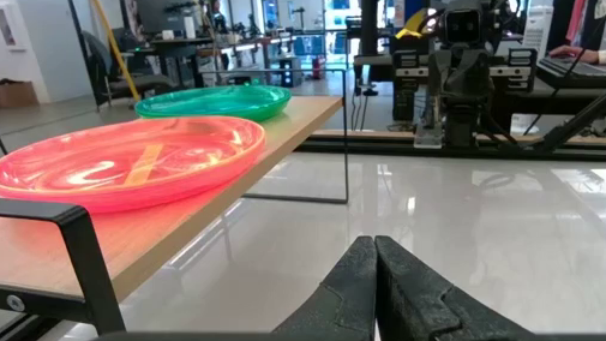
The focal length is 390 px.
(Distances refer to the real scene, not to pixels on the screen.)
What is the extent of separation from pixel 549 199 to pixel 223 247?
0.439 m

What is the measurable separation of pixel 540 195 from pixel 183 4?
444.8cm

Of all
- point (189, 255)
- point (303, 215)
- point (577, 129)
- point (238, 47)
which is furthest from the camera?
point (238, 47)

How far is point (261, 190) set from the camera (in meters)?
0.620

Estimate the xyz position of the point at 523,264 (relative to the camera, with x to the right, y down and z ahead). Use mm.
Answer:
(228, 97, 375)

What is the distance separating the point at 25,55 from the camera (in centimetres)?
521.8

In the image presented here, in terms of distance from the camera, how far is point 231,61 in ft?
15.531

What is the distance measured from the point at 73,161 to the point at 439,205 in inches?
16.65

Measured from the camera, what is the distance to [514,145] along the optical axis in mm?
677

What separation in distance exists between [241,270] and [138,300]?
10.2 centimetres

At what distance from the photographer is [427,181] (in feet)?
1.972

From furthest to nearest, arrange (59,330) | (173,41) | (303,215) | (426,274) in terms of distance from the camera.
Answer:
(173,41)
(303,215)
(59,330)
(426,274)

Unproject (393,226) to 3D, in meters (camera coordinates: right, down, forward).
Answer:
(0.113, 0.070, 0.477)

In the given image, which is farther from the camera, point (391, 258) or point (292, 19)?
point (292, 19)

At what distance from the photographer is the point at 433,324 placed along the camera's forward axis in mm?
57

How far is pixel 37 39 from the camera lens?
205.43 inches

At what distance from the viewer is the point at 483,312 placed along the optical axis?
0.197 ft

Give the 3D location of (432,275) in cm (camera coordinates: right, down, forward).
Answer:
(2.6, 2.1, 7.6)

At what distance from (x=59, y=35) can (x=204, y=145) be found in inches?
240.66

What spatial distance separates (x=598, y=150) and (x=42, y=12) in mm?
6202

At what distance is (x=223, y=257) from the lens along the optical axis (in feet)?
1.471

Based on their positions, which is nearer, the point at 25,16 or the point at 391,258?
the point at 391,258

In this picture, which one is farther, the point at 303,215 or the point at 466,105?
the point at 466,105
